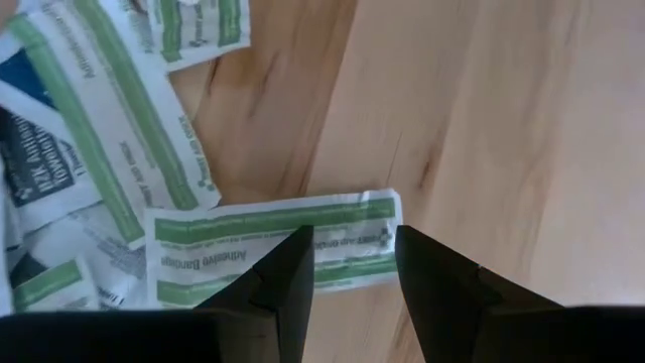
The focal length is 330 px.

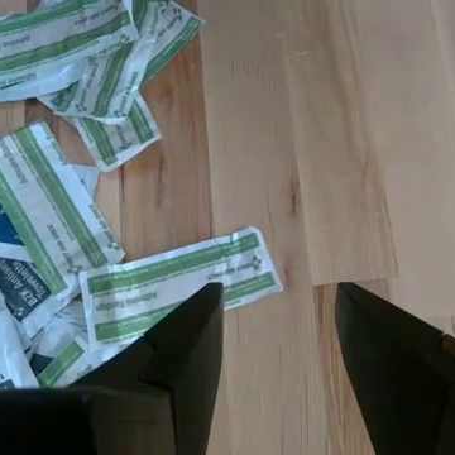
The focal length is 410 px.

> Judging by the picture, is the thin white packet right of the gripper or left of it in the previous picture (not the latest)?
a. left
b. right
a
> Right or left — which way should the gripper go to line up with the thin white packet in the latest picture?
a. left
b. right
a
